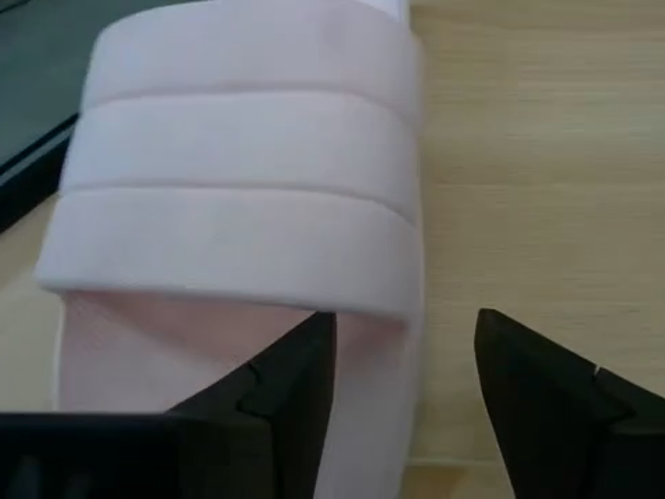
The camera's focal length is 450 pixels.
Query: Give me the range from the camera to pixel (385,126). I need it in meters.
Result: About 0.116 meters
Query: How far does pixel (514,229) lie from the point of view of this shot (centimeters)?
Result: About 14.8 centimeters
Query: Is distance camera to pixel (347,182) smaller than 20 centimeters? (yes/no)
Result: Yes
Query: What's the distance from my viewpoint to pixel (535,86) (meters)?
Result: About 0.177 meters
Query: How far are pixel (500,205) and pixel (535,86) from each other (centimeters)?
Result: About 6.1 centimeters
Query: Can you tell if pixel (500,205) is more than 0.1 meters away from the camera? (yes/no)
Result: Yes
